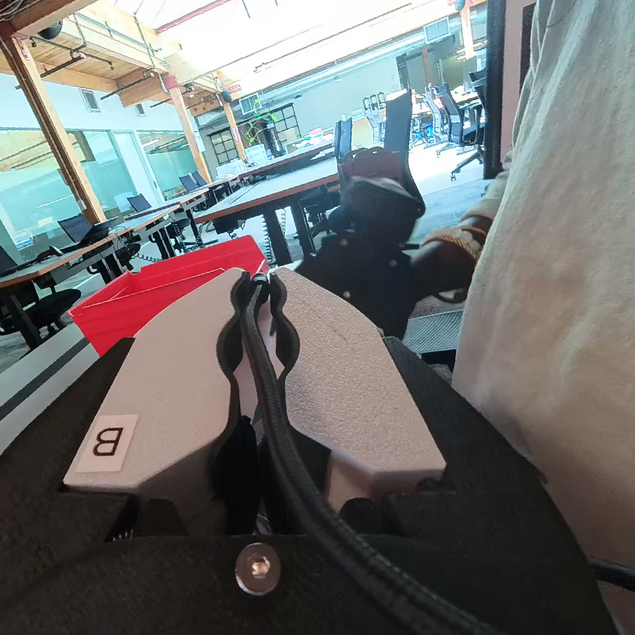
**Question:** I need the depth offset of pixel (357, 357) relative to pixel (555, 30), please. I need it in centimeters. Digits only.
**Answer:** -12.1

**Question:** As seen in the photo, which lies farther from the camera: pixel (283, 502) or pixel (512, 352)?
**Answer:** pixel (283, 502)

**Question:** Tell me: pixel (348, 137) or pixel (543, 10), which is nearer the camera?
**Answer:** pixel (543, 10)

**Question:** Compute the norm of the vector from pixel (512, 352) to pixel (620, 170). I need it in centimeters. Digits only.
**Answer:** 8.9

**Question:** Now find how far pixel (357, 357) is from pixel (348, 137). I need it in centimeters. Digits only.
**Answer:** 344.7

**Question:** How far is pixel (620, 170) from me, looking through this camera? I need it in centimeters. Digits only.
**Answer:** 16.3

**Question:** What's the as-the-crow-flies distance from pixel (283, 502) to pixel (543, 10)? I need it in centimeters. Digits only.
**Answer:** 33.5

